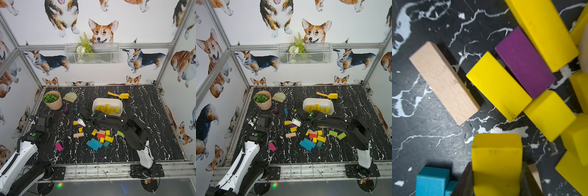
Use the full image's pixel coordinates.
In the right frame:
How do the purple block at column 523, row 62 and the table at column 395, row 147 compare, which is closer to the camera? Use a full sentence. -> Checking the purple block at column 523, row 62 against the table at column 395, row 147, the one with less depth is the purple block.
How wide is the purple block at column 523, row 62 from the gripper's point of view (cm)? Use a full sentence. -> The purple block at column 523, row 62 has a width of 2.9 cm.
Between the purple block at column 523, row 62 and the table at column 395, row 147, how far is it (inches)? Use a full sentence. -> The table at column 395, row 147 and the purple block at column 523, row 62 sit about 6.2 in from each other.
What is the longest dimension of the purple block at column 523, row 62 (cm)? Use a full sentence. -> The longest side of the purple block at column 523, row 62 is approximately 5.8 cm.
